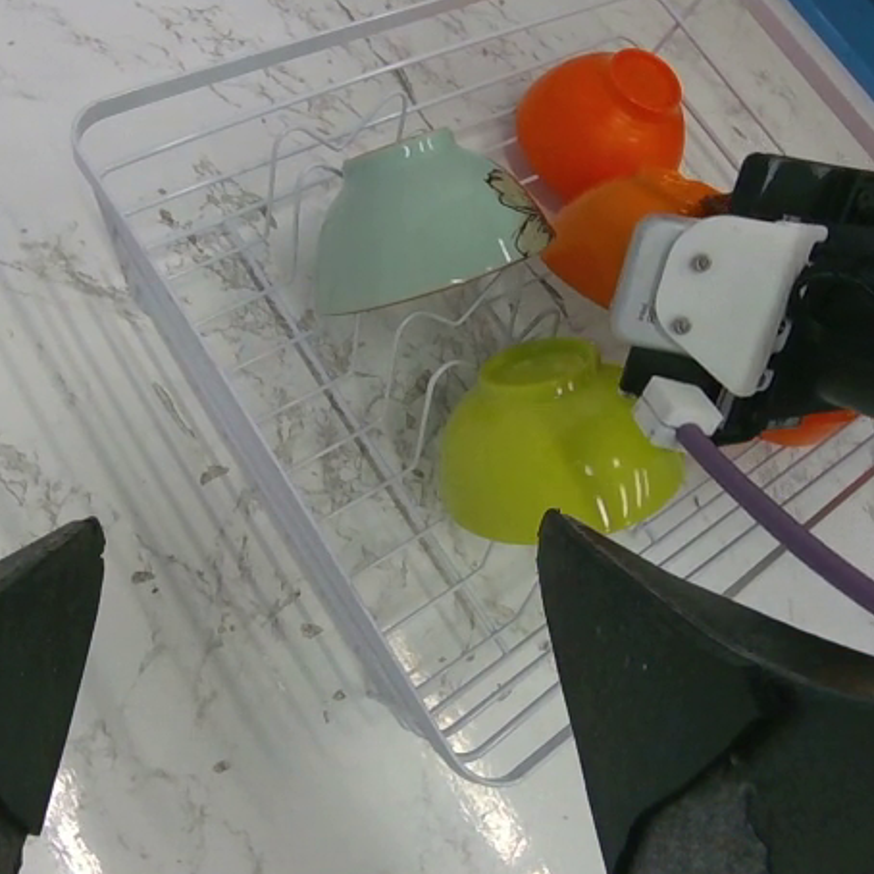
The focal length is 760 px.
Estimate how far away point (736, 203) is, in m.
0.268
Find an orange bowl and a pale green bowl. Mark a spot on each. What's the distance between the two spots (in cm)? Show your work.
Orange bowl: pixel (599, 118), depth ≈ 44.5 cm
Pale green bowl: pixel (428, 216), depth ≈ 32.3 cm
Gap in the image plane ≈ 15.2 cm
Depth gap = 44.5 - 32.3 = 12.2 cm
Straight-line distance = √(gap in the image plane² + depth gap²) = √(15.2² + 12.2²) = 19.5 cm
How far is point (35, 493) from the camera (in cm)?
36.2
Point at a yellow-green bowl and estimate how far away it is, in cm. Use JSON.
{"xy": [543, 436], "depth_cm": 31.1}
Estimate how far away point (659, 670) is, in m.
0.094
